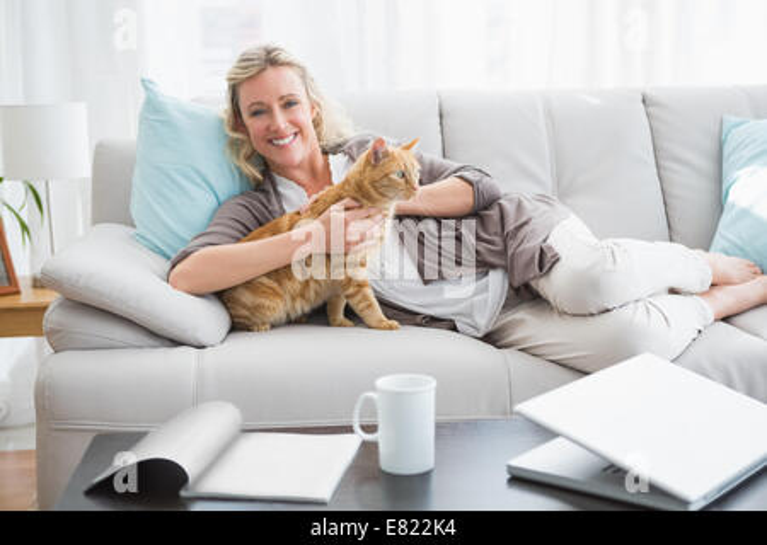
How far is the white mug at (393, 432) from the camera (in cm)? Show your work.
Edges: (397, 373), (398, 475)
True size ≈ 13.1 cm
Apparent size = √((398 - 397)² + (475 - 373)²) = 102 px
Focal length ≈ 770 px
Depth = focal length × true size / apparent size = 770 × 13.1 / 102 = 98.9 cm
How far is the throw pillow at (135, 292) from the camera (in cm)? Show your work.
Edges: (46, 261), (227, 334)
True size ≈ 40.0 cm
Apparent size = √((227 - 46)² + (334 - 261)²) = 195 px
Depth = focal length × true size / apparent size = 770 × 40.0 / 195 = 157.9 cm
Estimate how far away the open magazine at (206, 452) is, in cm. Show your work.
Edges: (115, 454), (352, 462)
True size ≈ 30.3 cm
Apparent size = √((352 - 115)² + (462 - 454)²) = 237 px
Depth = focal length × true size / apparent size = 770 × 30.3 / 237 = 98.4 cm
